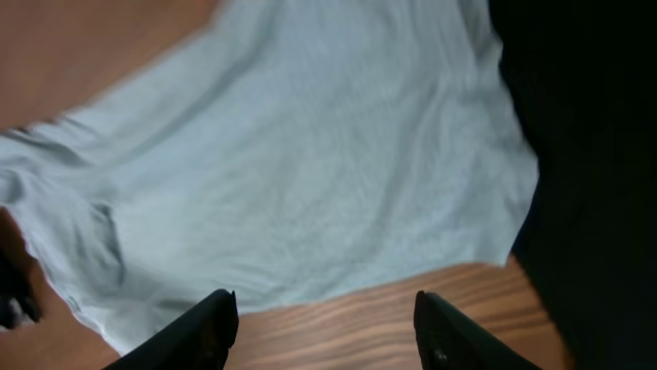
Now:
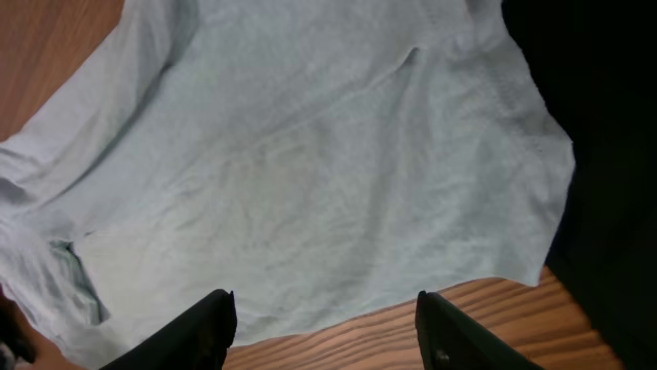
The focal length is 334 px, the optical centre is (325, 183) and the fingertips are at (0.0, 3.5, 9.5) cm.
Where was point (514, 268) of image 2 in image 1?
[489, 251]
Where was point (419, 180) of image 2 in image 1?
[426, 179]
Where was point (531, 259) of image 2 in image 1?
[502, 245]
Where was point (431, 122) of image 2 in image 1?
[441, 137]
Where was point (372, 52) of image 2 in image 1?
[403, 82]
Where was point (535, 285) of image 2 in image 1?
[504, 268]
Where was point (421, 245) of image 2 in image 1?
[420, 232]
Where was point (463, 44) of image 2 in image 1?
[469, 85]
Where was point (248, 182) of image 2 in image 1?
[287, 169]
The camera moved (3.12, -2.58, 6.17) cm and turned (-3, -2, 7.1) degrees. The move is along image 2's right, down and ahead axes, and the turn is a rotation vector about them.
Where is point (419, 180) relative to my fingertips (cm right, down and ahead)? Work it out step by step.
In image 1: (426, 179)
Lens distortion: small
With the camera's turn undone = (426, 179) rotated by (3, 2, -7.1) degrees = (437, 148)
Shift in y = 148 − 180 = -32 px
Pixels from centre = 148 − 183 = -35 px
Depth = (focal length × move down − pixels from centre × move ahead) / shift = (334 × (-2.58) − (-35) × 6.17) / (-32) = (-861.72 − (-215.95)) / (-32) = -645.77 / (-32) = 20.2 cm
Right of the camera = (x − centre x) × depth / focal length = (419 − 325) × 20.2 / 334 = 5.7 cm
Down from the camera = (y − centre y) × depth / focal length = (180 − 183) × 20.2 / 334 = -0.2 cm
Offset = (right, down, depth) − fingertips = (5.7, -0.2, 20.2) − (0.0, 3.5, 9.5) = (5.7, -3.7, 10.7) cm
Between the fingers? no
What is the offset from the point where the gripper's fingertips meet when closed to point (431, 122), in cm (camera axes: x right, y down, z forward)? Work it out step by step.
In image 1: (441, 137)
Lens distortion: small
With the camera's turn undone = (441, 137) rotated by (3, 2, -7.1) degrees = (448, 103)
Shift in y = 103 − 122 = -19 px
Pixels from centre = 103 − 183 = -80 px
Depth = (focal length × move down − pixels from centre × move ahead) / shift = (334 × (-2.58) − (-80) × 6.17) / (-19) = (-861.72 − (-493.6)) / (-19) = -368.12 / (-19) = 19.4 cm
Right of the camera = (x − centre x) × depth / focal length = (431 − 325) × 19.4 / 334 = 6.2 cm
Down from the camera = (y − centre y) × depth / focal length = (122 − 183) × 19.4 / 334 = -3.5 cm
Offset = (right, down, depth) − fingertips = (6.2, -3.5, 19.4) − (0.0, 3.5, 9.5) = (6.2, -7.0, 9.9) cm
Between the fingers? no
